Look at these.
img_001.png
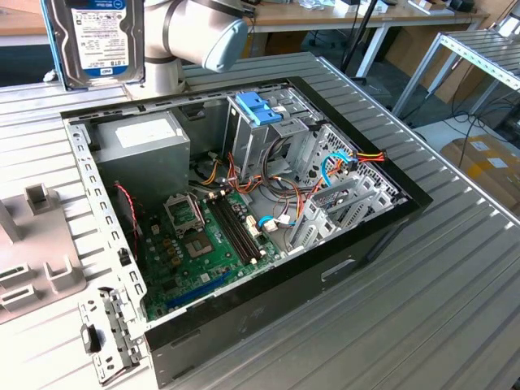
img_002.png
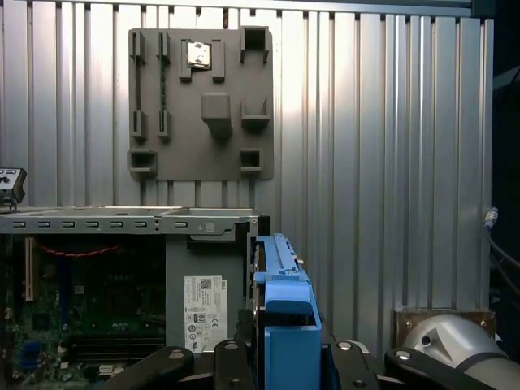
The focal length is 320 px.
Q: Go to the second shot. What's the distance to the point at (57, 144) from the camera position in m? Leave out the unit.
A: 0.460
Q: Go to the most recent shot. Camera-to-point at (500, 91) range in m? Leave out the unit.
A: 1.137
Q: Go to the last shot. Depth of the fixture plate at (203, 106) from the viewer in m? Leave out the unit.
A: 0.329
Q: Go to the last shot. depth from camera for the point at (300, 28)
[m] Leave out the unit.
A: 0.480
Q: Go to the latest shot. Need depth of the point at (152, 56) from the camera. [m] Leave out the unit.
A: 0.455
